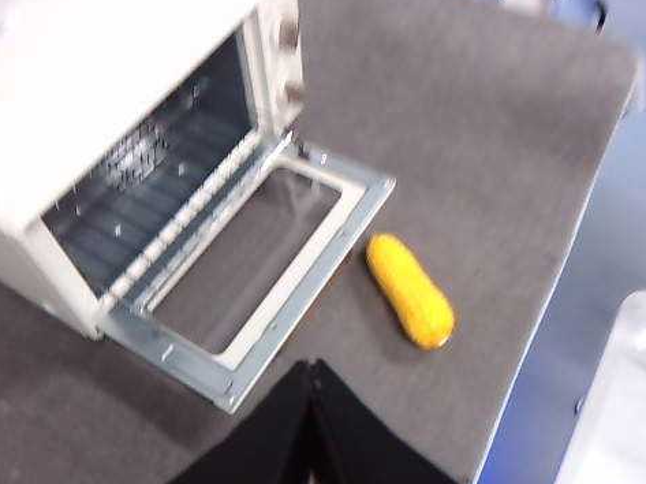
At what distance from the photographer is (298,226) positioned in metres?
0.677

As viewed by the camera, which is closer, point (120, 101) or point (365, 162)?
point (120, 101)

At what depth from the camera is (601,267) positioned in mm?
1499

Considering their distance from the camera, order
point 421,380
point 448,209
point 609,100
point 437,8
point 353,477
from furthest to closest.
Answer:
point 437,8, point 609,100, point 448,209, point 421,380, point 353,477

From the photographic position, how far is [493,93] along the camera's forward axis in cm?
78.0

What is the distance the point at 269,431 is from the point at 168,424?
501mm

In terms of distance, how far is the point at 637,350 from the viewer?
582 millimetres

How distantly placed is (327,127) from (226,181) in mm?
161

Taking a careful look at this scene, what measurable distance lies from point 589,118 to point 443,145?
17.8cm

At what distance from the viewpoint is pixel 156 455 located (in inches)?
21.41

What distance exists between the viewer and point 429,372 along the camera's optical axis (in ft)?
1.903

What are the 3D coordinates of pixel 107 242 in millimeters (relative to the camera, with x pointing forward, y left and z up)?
(634, 222, -1)

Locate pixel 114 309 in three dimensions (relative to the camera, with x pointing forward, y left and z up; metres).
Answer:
(0.583, 0.198, -0.064)

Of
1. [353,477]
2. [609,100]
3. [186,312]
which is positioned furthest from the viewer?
[609,100]

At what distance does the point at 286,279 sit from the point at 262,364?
8.9 cm

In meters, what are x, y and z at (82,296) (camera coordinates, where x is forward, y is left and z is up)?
(0.534, 0.208, -0.047)

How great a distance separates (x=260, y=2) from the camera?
0.573 m

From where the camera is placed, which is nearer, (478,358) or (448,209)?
(478,358)

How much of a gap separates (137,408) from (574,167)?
0.531m

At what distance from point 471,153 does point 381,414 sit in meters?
0.331

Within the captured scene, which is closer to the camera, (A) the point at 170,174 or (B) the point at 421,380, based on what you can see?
(B) the point at 421,380

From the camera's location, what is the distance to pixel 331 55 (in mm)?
833

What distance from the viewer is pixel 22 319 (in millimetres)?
625
